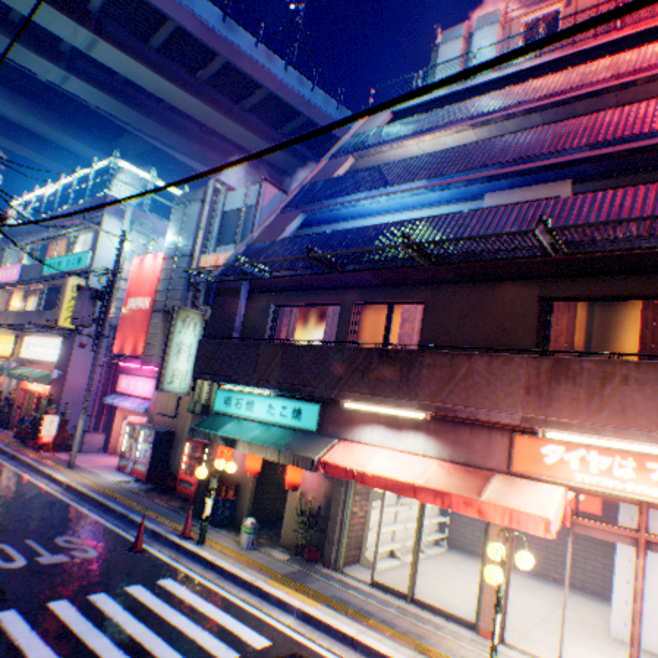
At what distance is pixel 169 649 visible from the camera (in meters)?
7.22

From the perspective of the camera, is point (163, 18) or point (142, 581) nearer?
point (142, 581)

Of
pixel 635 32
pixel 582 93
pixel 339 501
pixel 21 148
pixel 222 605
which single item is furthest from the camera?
pixel 21 148

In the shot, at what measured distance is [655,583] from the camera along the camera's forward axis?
983 cm

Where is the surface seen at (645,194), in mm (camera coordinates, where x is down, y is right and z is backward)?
(-2416, 5700, -8589)

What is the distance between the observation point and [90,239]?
25729mm

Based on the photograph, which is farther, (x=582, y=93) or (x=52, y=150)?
(x=52, y=150)

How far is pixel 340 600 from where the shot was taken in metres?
9.73

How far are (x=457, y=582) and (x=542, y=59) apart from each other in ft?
55.7

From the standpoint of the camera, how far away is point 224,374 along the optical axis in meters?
13.4

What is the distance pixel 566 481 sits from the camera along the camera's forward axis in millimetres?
8369

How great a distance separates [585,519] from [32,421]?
23208 mm

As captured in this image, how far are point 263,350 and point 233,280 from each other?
279 cm

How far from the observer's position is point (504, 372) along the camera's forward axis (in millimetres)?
8504

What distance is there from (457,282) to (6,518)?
12977mm

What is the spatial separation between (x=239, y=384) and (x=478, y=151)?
9202mm

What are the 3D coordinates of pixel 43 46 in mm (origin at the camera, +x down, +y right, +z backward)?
(-18193, -18453, -30737)

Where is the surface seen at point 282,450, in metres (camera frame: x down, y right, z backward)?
(3.10, -1.19, -11.77)

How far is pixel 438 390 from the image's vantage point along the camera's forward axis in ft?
30.2

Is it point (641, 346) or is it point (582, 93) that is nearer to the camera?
point (641, 346)

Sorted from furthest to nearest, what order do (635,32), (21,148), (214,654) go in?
(21,148)
(635,32)
(214,654)

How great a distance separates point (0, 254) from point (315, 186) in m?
28.1

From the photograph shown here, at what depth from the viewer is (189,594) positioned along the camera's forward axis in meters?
9.32
